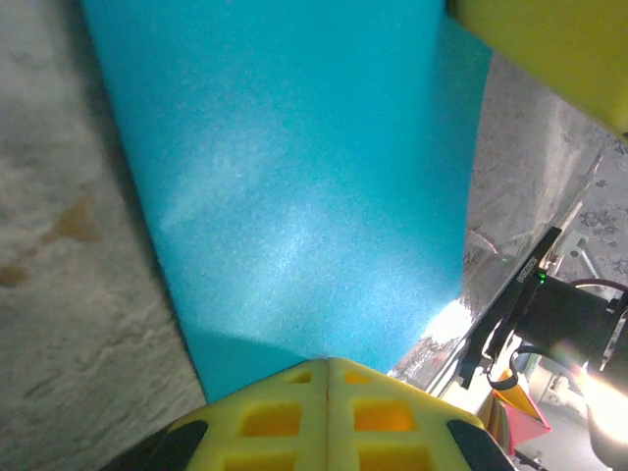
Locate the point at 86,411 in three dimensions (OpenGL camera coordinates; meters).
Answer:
(-0.030, -0.023, -0.049)

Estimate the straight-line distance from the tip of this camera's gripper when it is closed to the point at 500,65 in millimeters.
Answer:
101

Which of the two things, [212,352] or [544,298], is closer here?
[212,352]

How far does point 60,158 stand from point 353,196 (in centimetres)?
5.2

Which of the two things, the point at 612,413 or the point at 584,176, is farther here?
the point at 584,176

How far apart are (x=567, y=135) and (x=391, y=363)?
0.666ft

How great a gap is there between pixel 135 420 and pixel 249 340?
0.070ft

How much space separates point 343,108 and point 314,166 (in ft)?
0.036

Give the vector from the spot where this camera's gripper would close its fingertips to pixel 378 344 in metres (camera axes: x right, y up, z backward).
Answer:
(0.018, 0.000, -0.031)

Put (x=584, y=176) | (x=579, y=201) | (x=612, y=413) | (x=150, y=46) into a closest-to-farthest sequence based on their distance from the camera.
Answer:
(x=150, y=46) < (x=612, y=413) < (x=584, y=176) < (x=579, y=201)

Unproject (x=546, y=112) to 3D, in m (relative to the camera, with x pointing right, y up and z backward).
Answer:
(0.105, 0.057, -0.177)

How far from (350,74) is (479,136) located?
7.5cm

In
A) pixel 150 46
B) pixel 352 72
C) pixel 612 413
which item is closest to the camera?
pixel 150 46

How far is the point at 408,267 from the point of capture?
118 mm

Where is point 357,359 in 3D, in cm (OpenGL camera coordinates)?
(1.2, -3.7, -11.5)

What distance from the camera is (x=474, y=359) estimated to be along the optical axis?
0.286 metres

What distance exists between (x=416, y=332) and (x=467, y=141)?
0.078 metres

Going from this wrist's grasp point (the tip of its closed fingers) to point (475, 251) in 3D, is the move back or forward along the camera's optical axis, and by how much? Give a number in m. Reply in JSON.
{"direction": "forward", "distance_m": 0.085}

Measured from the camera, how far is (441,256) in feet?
0.457

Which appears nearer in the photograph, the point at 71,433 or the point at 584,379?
the point at 71,433

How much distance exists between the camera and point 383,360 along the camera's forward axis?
0.441 feet

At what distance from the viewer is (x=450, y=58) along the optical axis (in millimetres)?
86

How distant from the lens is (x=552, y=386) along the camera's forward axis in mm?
1160

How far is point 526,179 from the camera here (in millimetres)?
202

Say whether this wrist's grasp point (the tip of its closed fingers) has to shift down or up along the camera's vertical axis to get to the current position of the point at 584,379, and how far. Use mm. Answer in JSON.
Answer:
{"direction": "down", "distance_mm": 76}

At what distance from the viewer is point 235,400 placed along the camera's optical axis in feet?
0.230

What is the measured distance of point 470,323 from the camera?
24.9 cm
